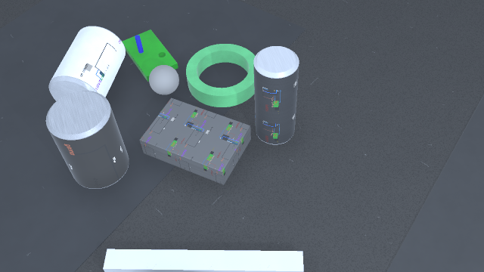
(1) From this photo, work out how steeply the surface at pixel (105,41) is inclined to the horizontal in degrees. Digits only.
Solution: 37
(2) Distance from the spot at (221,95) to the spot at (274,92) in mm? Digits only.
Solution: 127
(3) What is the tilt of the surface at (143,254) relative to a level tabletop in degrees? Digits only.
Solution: 0
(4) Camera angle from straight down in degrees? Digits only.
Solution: 38
